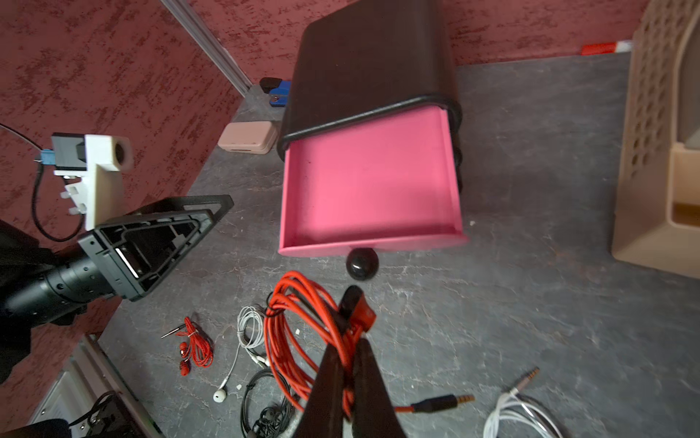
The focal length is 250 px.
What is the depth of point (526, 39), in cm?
40.0
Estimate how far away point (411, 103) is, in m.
0.21
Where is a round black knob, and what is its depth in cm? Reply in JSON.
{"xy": [363, 260], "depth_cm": 21.4}
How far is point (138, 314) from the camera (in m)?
0.52
